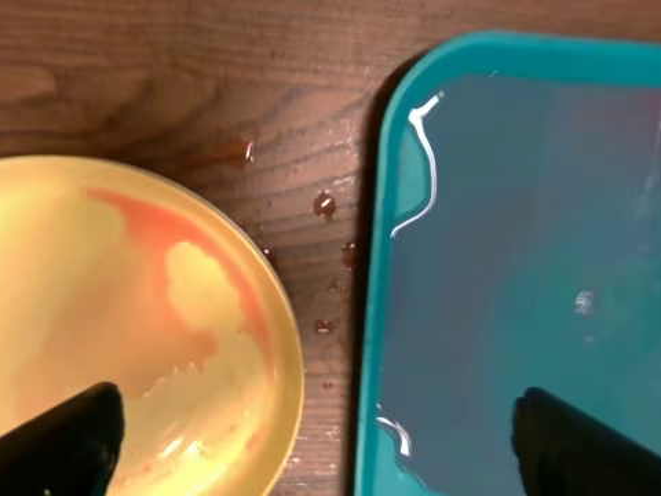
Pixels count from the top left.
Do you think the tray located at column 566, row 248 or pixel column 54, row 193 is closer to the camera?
pixel column 54, row 193
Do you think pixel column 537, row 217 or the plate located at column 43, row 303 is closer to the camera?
the plate located at column 43, row 303
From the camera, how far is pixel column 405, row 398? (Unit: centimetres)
about 23 cm
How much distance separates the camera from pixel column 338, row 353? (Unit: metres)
about 0.22 m
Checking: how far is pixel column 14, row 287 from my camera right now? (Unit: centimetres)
about 18 cm
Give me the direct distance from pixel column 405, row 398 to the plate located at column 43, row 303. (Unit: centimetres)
about 17 cm
